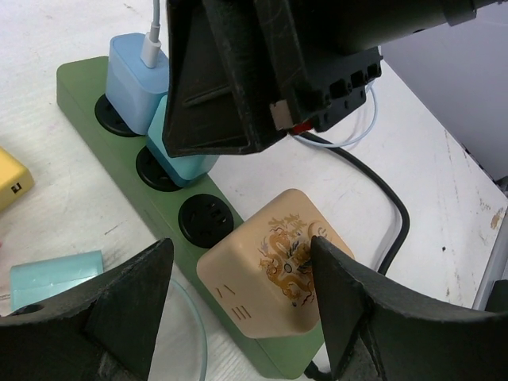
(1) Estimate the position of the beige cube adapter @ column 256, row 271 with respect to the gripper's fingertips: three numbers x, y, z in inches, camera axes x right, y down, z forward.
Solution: (0.3, 0.3, -0.8)
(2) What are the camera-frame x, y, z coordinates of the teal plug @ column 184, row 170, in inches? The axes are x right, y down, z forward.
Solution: (-1.7, -0.5, 7.0)
